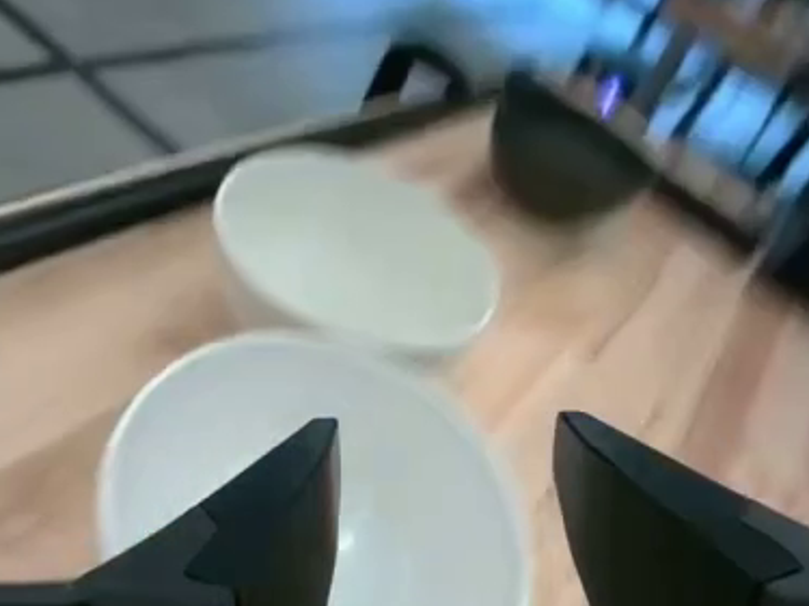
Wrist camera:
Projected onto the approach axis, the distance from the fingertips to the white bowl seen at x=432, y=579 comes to 12.4 cm.
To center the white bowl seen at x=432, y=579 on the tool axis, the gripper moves 1.0 cm right and 13.0 cm down.
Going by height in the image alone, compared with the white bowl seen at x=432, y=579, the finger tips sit higher.
